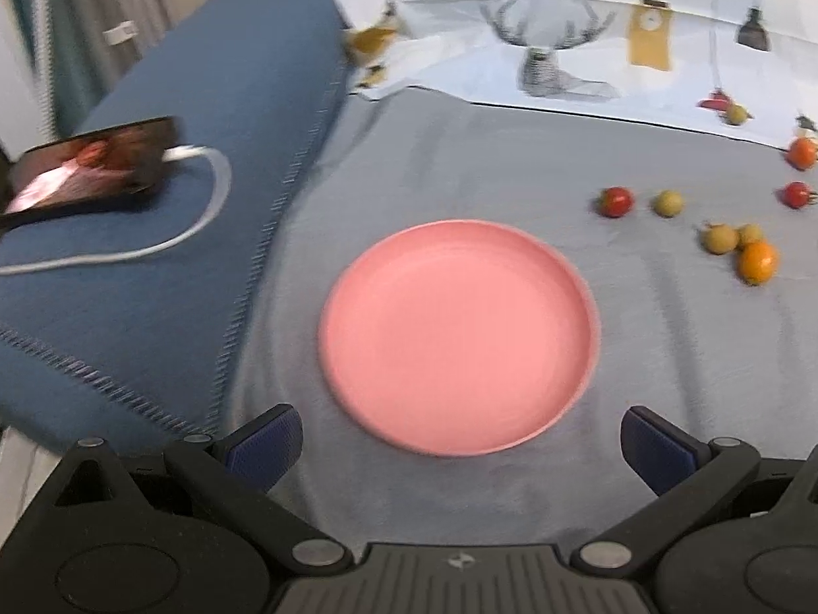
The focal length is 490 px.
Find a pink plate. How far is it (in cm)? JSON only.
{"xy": [461, 330], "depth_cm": 37.4}
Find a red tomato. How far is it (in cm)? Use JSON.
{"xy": [615, 202], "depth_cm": 44.0}
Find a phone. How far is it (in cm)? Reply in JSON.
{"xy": [113, 167], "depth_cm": 25.5}
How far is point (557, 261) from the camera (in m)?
0.39
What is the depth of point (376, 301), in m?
0.38
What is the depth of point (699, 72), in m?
0.58
